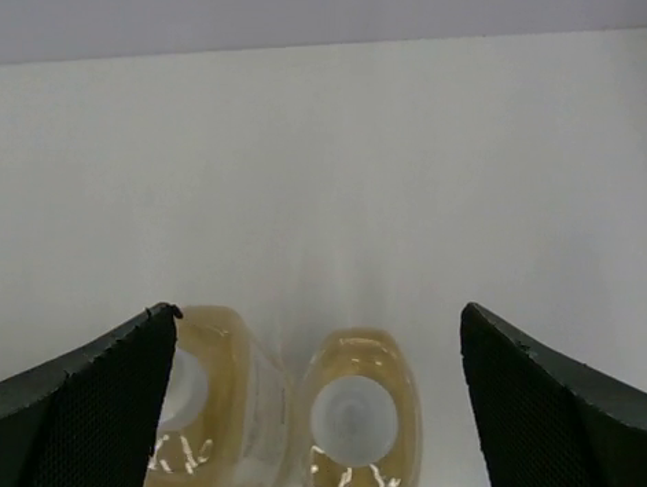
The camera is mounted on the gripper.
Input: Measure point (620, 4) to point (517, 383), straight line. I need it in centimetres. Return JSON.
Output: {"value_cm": 46.0}
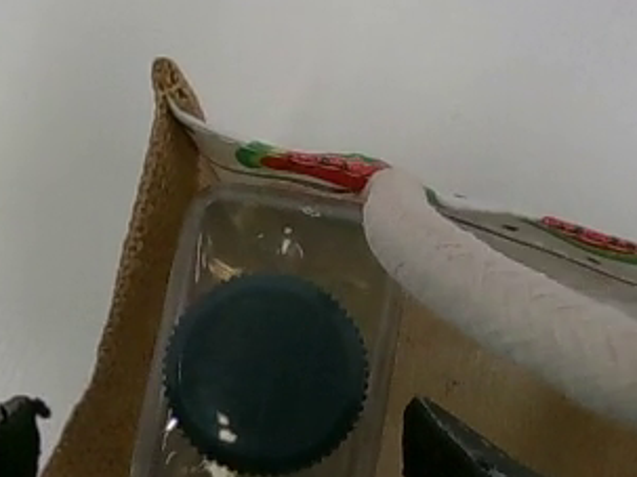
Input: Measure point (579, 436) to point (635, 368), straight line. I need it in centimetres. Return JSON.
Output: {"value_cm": 23.5}
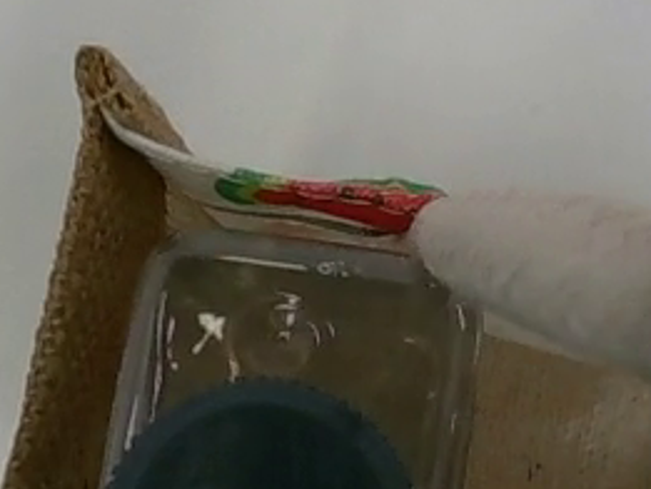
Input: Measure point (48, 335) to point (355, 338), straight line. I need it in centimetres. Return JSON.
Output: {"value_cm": 4.2}
